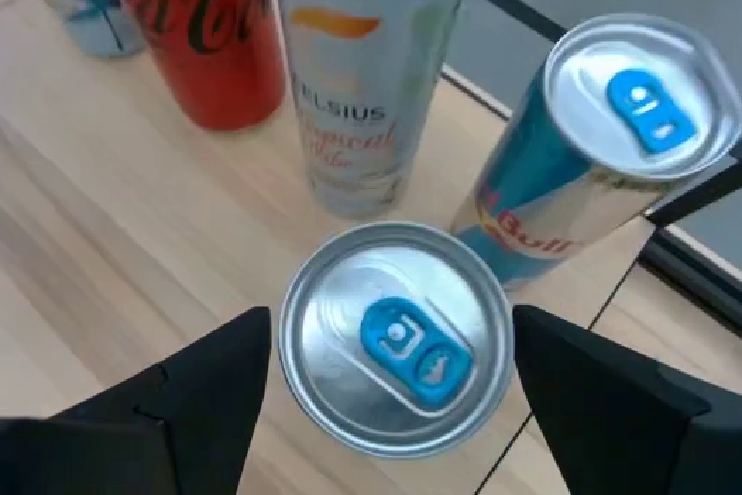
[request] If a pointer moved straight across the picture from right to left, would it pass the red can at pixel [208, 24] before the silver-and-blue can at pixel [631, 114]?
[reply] No
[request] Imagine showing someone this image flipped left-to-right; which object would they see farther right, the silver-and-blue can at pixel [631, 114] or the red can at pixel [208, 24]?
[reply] The red can
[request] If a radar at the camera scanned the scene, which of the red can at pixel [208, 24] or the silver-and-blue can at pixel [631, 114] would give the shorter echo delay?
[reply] The silver-and-blue can
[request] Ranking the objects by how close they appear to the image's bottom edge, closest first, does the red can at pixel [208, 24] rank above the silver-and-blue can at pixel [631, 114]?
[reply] No
